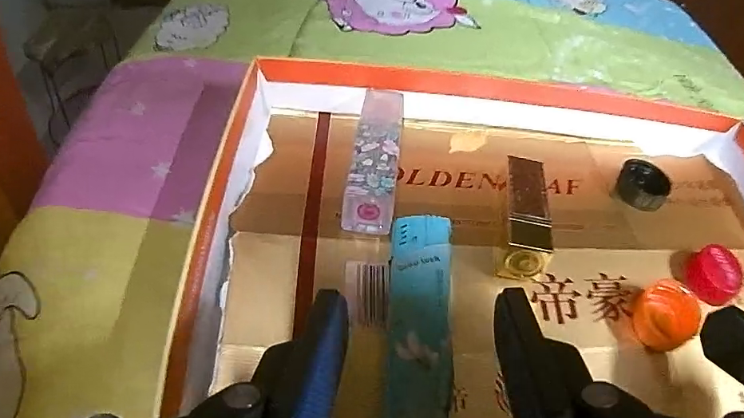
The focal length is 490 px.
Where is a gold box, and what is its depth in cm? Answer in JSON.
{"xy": [527, 217], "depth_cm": 19.2}
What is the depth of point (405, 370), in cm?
14.9
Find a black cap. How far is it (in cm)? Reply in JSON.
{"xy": [642, 183], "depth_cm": 24.0}
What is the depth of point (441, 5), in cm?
38.2
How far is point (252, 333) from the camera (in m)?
0.158
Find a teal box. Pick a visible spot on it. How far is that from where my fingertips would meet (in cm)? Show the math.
Where the fingertips would meet: pixel (423, 302), depth ~ 13.1 cm
Teal box: pixel (419, 321), depth ~ 16.1 cm
Ahead = object depth - fingertip depth = 16.1 - 13.1 = 3.0 cm
Right of the fingertips ~ -0.2 cm
Down from the fingertips ~ 1.5 cm
Total distance = sqrt(ahead**2 + right**2 + down**2) = sqrt(3.0**2 + (-0.2)**2 + 1.5**2) = 3.4 cm
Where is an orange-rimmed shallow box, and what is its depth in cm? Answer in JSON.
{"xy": [207, 223], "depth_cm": 16.3}
